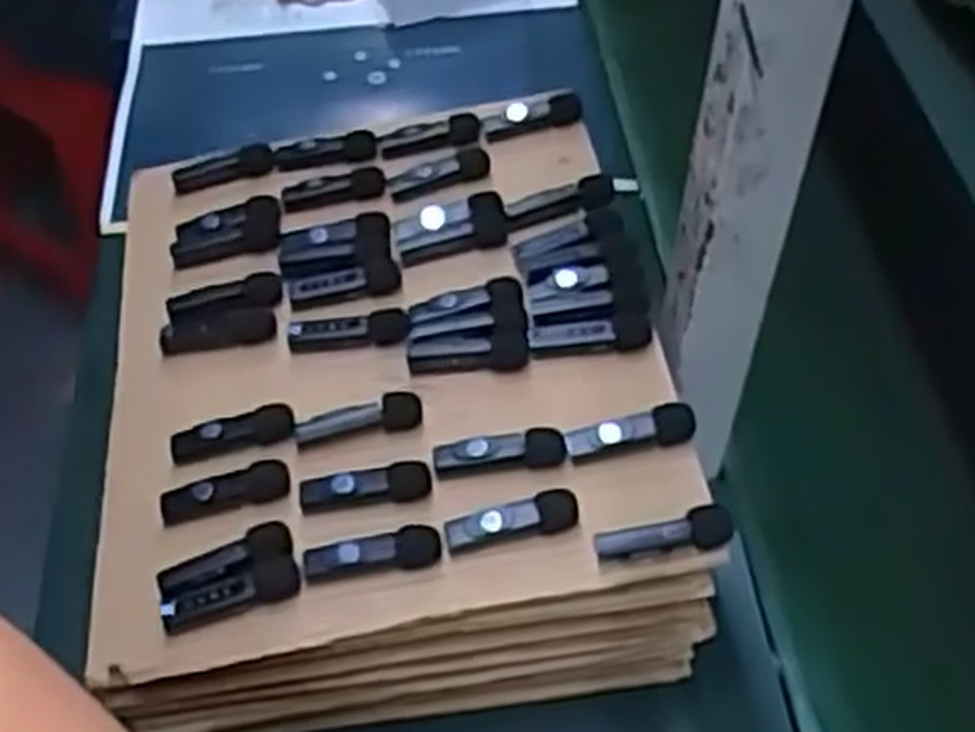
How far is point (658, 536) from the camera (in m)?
0.54
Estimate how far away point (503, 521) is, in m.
0.56
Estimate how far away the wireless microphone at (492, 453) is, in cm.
59.0
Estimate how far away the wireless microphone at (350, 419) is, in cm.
61.6
